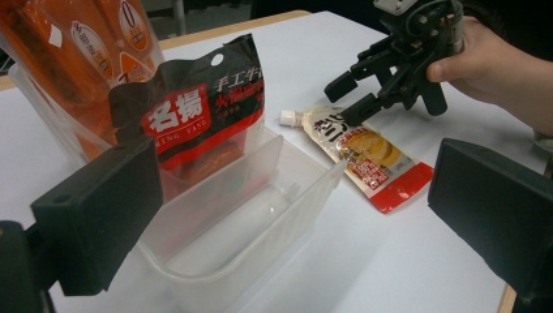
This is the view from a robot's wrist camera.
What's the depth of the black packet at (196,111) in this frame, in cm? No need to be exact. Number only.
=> 16
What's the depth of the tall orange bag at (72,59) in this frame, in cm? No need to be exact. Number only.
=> 14
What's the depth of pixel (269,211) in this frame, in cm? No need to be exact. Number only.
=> 25
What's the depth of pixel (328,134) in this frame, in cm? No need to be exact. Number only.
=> 32
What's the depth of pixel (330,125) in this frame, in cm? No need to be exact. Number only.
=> 33
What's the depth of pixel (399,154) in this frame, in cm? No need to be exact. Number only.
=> 31
